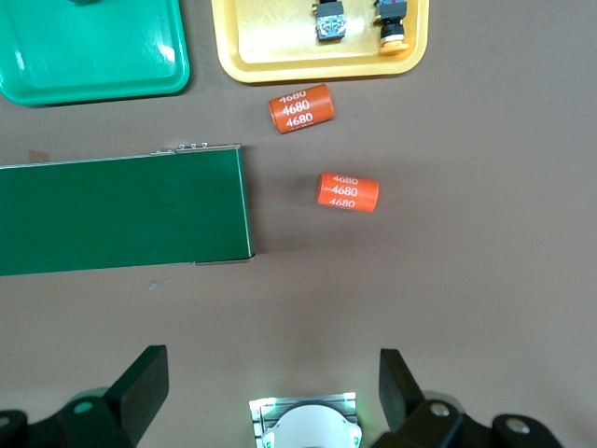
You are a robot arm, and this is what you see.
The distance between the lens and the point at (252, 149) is 20.6 inches.
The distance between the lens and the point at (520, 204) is 21.8 inches.
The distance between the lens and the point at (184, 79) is 18.5 inches.
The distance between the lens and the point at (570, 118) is 20.1 inches.
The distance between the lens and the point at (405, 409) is 4.5 inches.
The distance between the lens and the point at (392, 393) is 5.0 inches.
